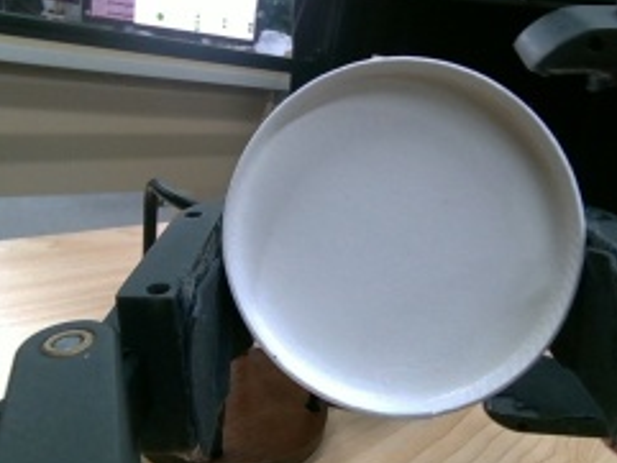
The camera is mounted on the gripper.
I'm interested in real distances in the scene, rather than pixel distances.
the spot at (316, 231) to the spot at (577, 374) straight line: 2.0 in
3D dist the spot at (126, 231) to the spot at (392, 111): 18.8 in
the spot at (126, 231)-the spot at (316, 231) closer to camera: the spot at (316, 231)
camera range gap the spot at (480, 454) over the spot at (392, 111): 8.3 in
true distance the spot at (208, 402) to the spot at (480, 454): 10.7 in
the spot at (208, 402) distance from viewpoint: 3.2 in
distance from camera to the spot at (577, 374): 3.5 in
the spot at (98, 213) depth: 85.3 in
